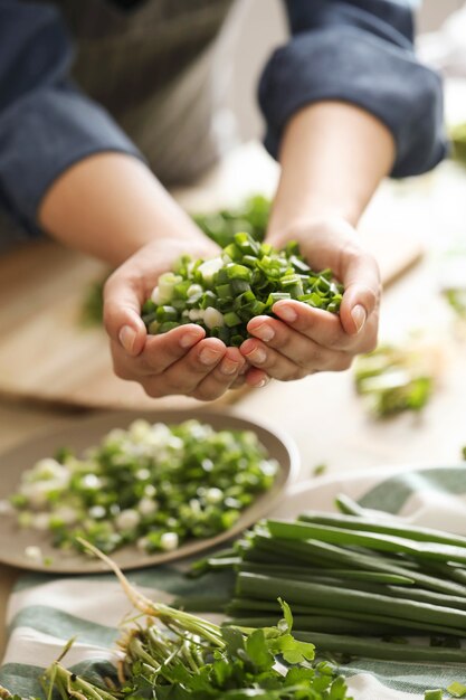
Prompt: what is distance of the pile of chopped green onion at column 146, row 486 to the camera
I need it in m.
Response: About 1.080m

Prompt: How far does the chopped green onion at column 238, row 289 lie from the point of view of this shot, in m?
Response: About 0.917m

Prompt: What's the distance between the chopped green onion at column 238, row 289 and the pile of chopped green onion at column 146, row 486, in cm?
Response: About 21.9cm

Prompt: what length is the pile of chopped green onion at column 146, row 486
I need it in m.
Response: About 0.187m

